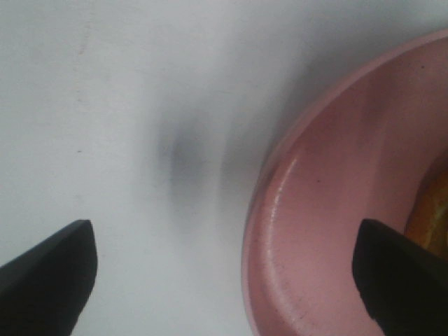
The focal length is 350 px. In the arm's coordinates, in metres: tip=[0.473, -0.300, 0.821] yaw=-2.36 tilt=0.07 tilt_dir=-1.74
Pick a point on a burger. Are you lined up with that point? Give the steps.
Burger: pixel (430, 216)
Going straight down, the gripper lands at: (214, 174)
Gap right in the image ≈ 0.110 m
Gap up in the image ≈ -0.017 m
Image right, in the arm's axes = (cos(yaw), sin(yaw)) = (cos(-2.36), sin(-2.36)) = (-0.710, -0.704)
Image up, in the arm's axes = (-sin(yaw), cos(yaw)) = (0.704, -0.710)
Move = gap right × image right + gap up × image up = 0.110 × (-0.710, -0.704) + (-0.017) × (0.704, -0.710) = (-0.090, -0.065) m
New position = tip + move = (0.473, -0.300) + (-0.090, -0.065) = (0.383, -0.365) m
Length of the move = √((-0.090)² + (-0.065)²) = 0.111 m
Lined up (within 0.02 m)? 0.111 ≥ 0.02, so no
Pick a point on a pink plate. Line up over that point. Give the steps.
Pink plate: pixel (328, 211)
Going straight down, the gripper lands at: (214, 174)
Gap right in the image ≈ 0.060 m
Gap up in the image ≈ -0.017 m
Image right, in the arm's axes = (cos(yaw), sin(yaw)) = (cos(-2.36), sin(-2.36)) = (-0.710, -0.704)
Image up, in the arm's axes = (-sin(yaw), cos(yaw)) = (0.704, -0.710)
Move = gap right × image right + gap up × image up = 0.060 × (-0.710, -0.704) + (-0.017) × (0.704, -0.710) = (-0.055, -0.030) m
New position = tip + move = (0.473, -0.300) + (-0.055, -0.030) = (0.418, -0.330) m
Length of the move = √((-0.055)² + (-0.030)²) = 0.063 m
Lined up to begin with (within 0.02 m)? 0.063 ≥ 0.02, so no
